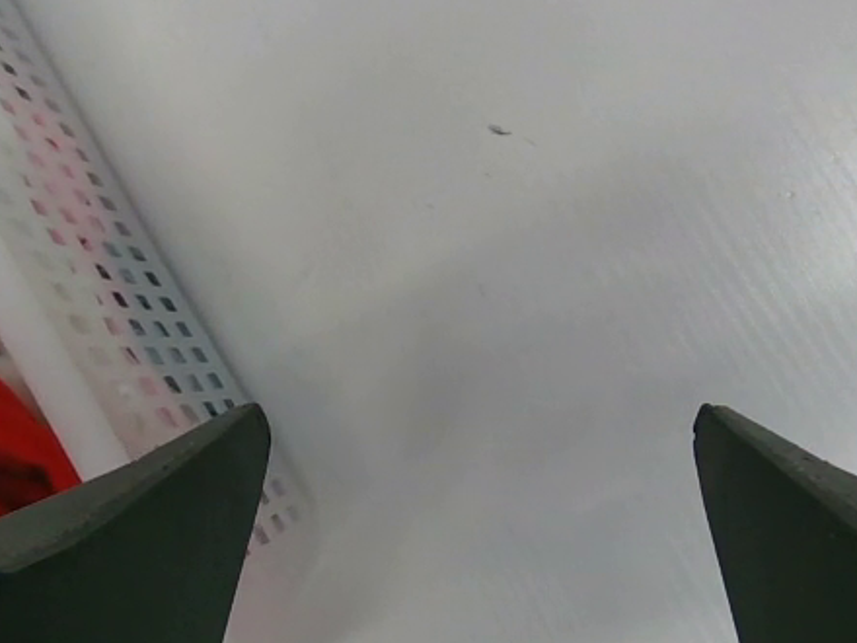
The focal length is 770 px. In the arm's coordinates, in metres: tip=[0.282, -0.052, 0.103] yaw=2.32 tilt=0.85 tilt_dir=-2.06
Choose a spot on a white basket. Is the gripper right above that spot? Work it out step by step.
White basket: at (73, 285)
Spot straight below the gripper: (584, 366)
Error right in the image ≈ -0.131 m
Error up in the image ≈ 0.025 m
Image right, in the arm's axes = (cos(yaw), sin(yaw)) = (cos(2.32), sin(2.32)) = (-0.681, 0.732)
Image up, in the arm's axes = (-sin(yaw), cos(yaw)) = (-0.732, -0.681)
Move = error right × image right + error up × image up = -0.131 × (-0.681, 0.732) + 0.025 × (-0.732, -0.681) = (0.071, -0.113) m
Goal = tip + move = (0.282, -0.052) + (0.071, -0.113) = (0.353, -0.165) m
Distance to move = √(0.071² + (-0.113)²) = 0.133 m
Lined up (within 0.02 m)? 0.133 ≥ 0.02, so no
